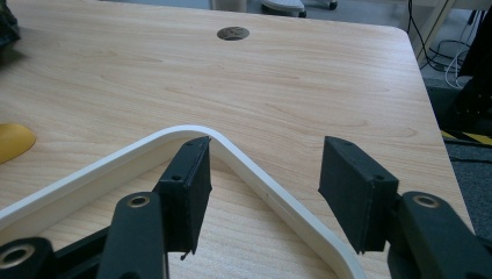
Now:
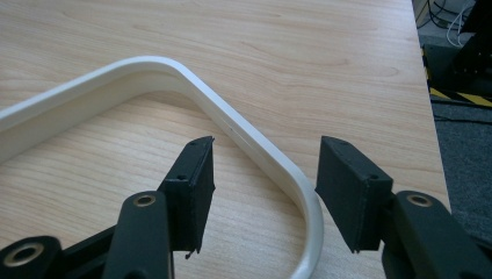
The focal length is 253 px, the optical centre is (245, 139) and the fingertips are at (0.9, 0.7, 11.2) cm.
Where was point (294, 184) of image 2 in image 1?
[331, 248]
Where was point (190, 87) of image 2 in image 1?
[221, 148]
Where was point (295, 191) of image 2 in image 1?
[333, 256]
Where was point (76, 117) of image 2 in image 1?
[118, 181]
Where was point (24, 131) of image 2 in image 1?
[74, 197]
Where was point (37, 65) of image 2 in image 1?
[79, 127]
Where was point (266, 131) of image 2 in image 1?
[298, 195]
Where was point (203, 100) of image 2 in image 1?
[234, 161]
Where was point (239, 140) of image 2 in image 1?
[273, 203]
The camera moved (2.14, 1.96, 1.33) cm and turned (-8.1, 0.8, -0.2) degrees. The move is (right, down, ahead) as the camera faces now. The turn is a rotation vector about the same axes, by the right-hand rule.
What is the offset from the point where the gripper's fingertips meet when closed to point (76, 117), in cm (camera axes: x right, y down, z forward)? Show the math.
Same point in image 1: (118, 181)
Lens distortion: small
With the camera's turn undone = (118, 181) rotated by (8.1, -0.8, 0.2) degrees = (115, 145)
Parallax in x = 115 − 76 = 39 px
Pixels from centre = 115 − 245 = -130 px
Depth = (focal length × move right − pixels from centre × move ahead) / parallax = (253 × 2.14 − (-130) × 1.33) / 39 = (541.42 − (-172.9)) / 39 = 714.32 / 39 = 18.3 cm
Right of the camera ≈ -12.4 cm
Down from the camera ≈ -1.5 cm
Offset = (right, down, depth) − fingertips = (-12.4, -1.5, 18.3) − (0.9, 0.7, 11.2) = (-13.3, -2.2, 7.1) cm
Between the fingers? no
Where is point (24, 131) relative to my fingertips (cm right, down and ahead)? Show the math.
Same point in image 1: (74, 197)
Lens distortion: small
With the camera's turn undone = (74, 197) rotated by (8.1, -0.8, 0.2) degrees = (72, 160)
Parallax in x = 72 − 24 = 48 px
Pixels from centre = 72 − 245 = -173 px
Depth = (focal length × move right − pixels from centre × move ahead) / parallax = (253 × 2.14 − (-173) × 1.33) / 48 = (541.42 − (-230.09)) / 48 = 771.51 / 48 = 16.1 cm
Right of the camera = (x − centre x) × depth / focal length = (24 − 245) × 16.1 / 253 = -14.1 cm
Down from the camera = (y − centre y) × depth / focal length = (131 − 139) × 16.1 / 253 = -0.5 cm
Offset = (right, down, depth) − fingertips = (-14.1, -0.5, 16.1) − (0.9, 0.7, 11.2) = (-15.0, -1.2, 4.9) cm
Between the fingers? no
